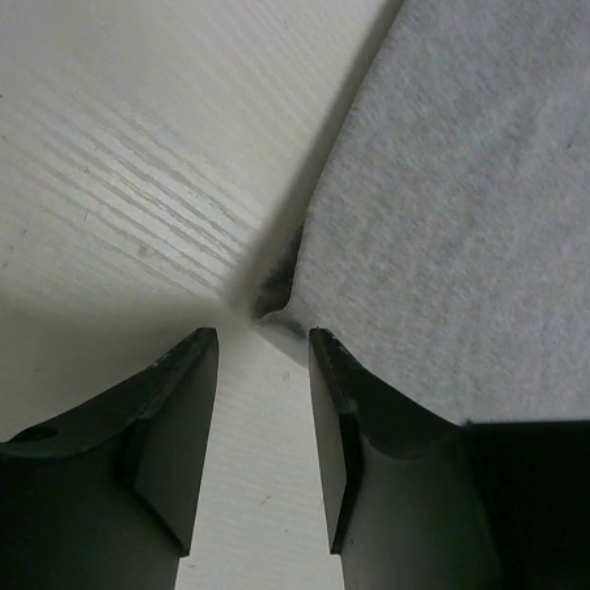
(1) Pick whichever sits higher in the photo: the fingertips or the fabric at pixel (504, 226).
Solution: the fabric at pixel (504, 226)
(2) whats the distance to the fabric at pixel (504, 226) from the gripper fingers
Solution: 0.149 m
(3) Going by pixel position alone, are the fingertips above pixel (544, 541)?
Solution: yes
